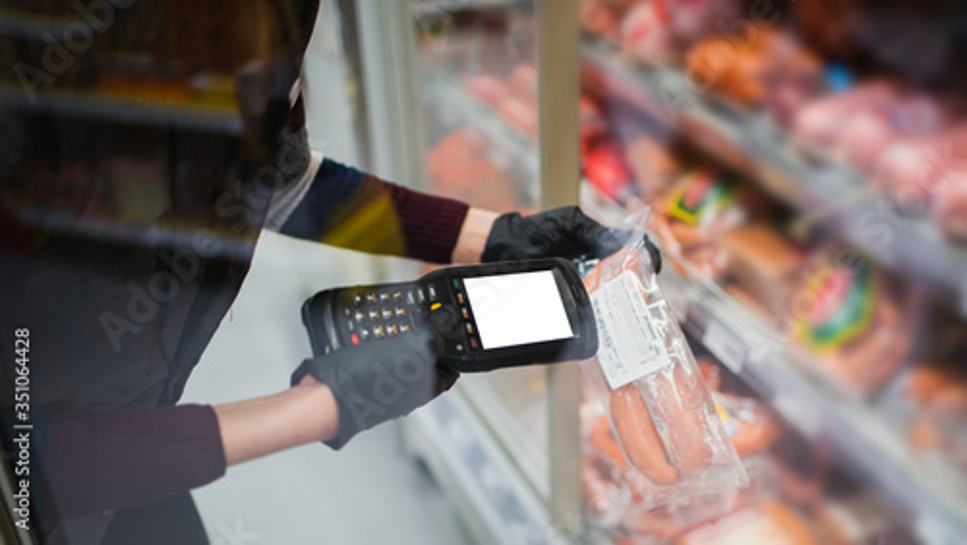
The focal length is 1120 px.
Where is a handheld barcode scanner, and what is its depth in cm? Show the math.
Pixel: (468, 314)
Opposite edges: (302, 314), (592, 314)
Apparent size = 592 − 302 = 290 px
True size ≈ 22.4 cm
Depth = focal length × true size / apparent size = 1120 × 22.4 / 290 = 86.5 cm
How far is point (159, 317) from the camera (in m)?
0.814
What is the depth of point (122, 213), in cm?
77.3
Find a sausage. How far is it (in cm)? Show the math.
Pixel: (683, 418)
Opposite edges: (666, 372), (697, 468)
Apparent size = √((697 − 666)² + (468 − 372)²) = 101 px
True size ≈ 8.2 cm
Depth = focal length × true size / apparent size = 1120 × 8.2 / 101 = 90.9 cm
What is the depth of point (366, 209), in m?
1.035
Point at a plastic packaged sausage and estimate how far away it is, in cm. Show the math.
Pixel: (654, 383)
Opposite edges: (612, 256), (693, 491)
Apparent size = √((693 − 612)² + (491 − 256)²) = 249 px
True size ≈ 20.2 cm
Depth = focal length × true size / apparent size = 1120 × 20.2 / 249 = 90.9 cm
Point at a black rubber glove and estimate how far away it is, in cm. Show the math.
Pixel: (556, 238)
Opposite edges: (488, 236), (656, 248)
Apparent size = √((656 − 488)² + (248 − 236)²) = 168 px
True size ≈ 15.3 cm
Depth = focal length × true size / apparent size = 1120 × 15.3 / 168 = 102.0 cm
